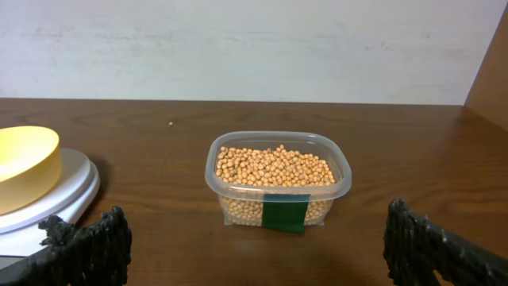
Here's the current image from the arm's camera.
After going 40 cm forward, am I still short of the pale yellow bowl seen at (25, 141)? Answer yes or no.
No.

is it lined up with the green label within 5 cm or not
Answer yes or no.
No.

Is the white scale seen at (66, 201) right of the gripper or left of it?
Left.

How far left/right must the TCP travel to sit in line with the pale yellow bowl?
28.3 cm left.

how much further forward from the fingertips to the green label
~14.4 cm.

